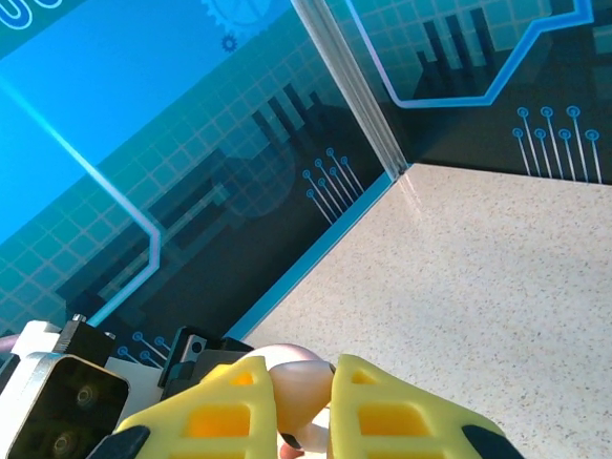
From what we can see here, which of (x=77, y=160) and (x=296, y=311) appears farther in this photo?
(x=296, y=311)

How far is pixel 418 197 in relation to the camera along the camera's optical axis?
830 mm

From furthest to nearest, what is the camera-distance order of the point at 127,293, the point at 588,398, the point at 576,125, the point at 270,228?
the point at 270,228, the point at 127,293, the point at 576,125, the point at 588,398

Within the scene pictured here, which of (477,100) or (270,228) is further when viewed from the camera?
(270,228)

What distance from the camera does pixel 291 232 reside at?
2.931 ft

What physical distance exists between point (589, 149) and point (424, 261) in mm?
287

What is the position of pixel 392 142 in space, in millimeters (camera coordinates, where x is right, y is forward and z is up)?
(195, 938, 198)

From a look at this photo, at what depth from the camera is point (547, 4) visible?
50.6cm

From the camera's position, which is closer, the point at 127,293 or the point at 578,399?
the point at 578,399

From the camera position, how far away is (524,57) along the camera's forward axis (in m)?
0.574

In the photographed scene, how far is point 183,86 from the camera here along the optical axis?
71.6cm

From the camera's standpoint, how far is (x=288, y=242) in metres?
0.896

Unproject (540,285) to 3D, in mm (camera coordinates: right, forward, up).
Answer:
(312, 551, -74)

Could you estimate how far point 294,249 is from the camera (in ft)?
2.978

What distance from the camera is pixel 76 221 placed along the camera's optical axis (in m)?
0.675

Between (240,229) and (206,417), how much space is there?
0.770 metres

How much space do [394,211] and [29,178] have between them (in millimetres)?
649

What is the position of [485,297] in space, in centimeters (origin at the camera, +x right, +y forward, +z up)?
(25.3, 58.2, -9.6)

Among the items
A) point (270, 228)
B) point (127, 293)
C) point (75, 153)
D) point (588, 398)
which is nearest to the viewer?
point (588, 398)

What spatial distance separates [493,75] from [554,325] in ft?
1.231

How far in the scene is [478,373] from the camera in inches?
20.04

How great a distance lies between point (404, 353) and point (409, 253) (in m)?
0.199

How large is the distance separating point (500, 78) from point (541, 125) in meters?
0.095
